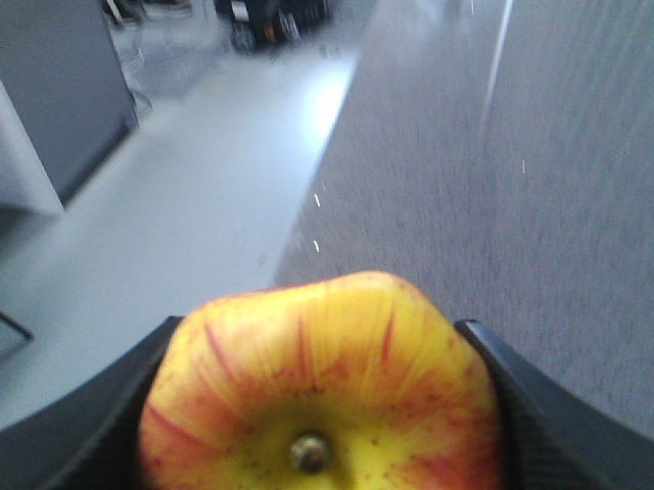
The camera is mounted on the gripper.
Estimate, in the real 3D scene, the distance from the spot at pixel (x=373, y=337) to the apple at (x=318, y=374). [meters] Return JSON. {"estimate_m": 0.011}
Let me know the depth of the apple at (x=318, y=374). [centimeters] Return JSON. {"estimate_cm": 8.4}
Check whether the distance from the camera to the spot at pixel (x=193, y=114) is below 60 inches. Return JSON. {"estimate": false}
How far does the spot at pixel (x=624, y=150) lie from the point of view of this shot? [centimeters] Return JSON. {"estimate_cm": 74.5}
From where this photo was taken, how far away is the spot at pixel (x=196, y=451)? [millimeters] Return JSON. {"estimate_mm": 84}
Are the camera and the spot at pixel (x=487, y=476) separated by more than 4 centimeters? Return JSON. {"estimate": true}
